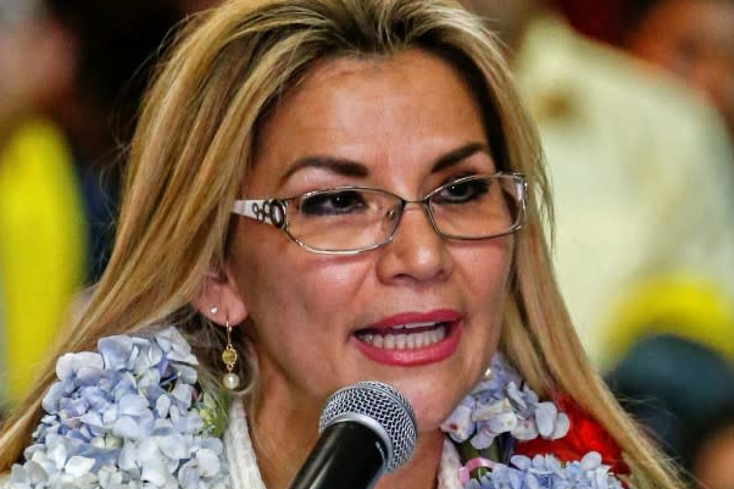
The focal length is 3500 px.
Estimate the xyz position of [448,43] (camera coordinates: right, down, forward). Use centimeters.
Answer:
(13, -32, 564)

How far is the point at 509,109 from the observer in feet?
18.6

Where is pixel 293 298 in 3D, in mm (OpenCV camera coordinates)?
(-112, 82, 5319)

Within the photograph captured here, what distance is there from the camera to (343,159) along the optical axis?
17.3 feet

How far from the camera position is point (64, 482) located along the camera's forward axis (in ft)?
16.3

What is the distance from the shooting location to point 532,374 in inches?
230

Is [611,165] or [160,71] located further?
[611,165]

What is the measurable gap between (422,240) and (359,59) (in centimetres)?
48

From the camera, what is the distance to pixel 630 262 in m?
9.48

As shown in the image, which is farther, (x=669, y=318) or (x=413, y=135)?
(x=669, y=318)

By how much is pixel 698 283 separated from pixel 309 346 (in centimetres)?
446

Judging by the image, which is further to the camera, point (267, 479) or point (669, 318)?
point (669, 318)

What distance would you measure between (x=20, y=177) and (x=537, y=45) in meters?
1.50

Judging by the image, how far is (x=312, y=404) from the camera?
18.0ft

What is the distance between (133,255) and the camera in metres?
5.55

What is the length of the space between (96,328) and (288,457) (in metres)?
0.38

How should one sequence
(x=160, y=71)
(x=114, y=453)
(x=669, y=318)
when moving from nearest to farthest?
(x=114, y=453), (x=160, y=71), (x=669, y=318)

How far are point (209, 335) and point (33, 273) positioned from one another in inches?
143

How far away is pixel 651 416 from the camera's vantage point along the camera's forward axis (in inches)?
349

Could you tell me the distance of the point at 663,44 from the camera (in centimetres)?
1021

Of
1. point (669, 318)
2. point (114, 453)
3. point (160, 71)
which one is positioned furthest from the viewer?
point (669, 318)

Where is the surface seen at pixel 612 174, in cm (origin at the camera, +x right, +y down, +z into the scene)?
(67, -19, 956)

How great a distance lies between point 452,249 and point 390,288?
14cm
